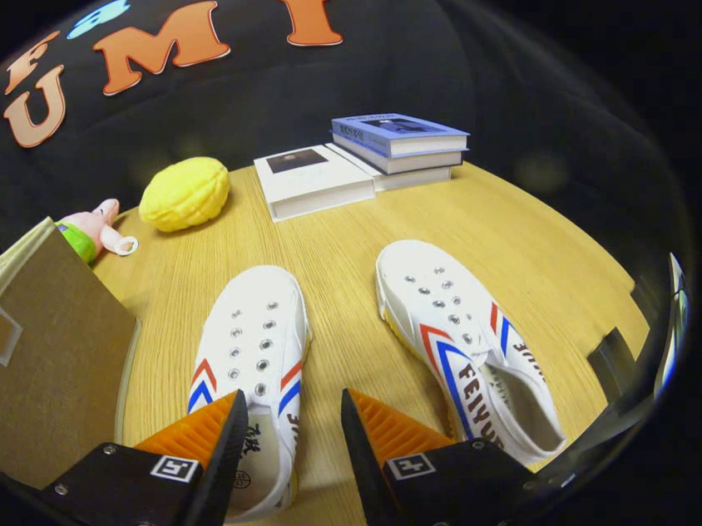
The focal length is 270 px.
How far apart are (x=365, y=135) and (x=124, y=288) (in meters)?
0.466

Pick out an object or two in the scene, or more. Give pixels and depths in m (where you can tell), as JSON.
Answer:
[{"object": "yellow lemon-shaped toy", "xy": [185, 193], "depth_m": 0.332}, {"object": "white book", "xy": [310, 181], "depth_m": 0.402}, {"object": "pink toy", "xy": [91, 230], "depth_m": 0.320}, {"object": "wooden tabletop", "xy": [353, 247], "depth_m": 0.319}, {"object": "storage box", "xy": [37, 371]}]

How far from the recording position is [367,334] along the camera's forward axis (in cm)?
22.3

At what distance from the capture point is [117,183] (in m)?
0.531

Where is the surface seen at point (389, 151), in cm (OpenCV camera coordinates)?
(6.4, -18.8, 37.2)

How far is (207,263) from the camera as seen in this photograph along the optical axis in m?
0.312

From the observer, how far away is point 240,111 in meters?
0.573

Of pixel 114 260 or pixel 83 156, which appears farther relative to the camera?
pixel 83 156

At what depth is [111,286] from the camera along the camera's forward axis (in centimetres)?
28.8

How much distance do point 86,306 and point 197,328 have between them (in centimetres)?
11.5

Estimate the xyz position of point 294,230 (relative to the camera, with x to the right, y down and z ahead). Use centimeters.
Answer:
(-7.4, -5.0, 35.4)

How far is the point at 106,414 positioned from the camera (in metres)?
0.119

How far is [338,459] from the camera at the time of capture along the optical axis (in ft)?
0.451

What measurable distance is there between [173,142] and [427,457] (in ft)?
2.680

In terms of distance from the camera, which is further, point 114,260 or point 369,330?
point 114,260

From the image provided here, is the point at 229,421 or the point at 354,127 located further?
the point at 354,127

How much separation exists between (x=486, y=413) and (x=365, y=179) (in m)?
0.365

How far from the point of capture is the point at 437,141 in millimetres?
387
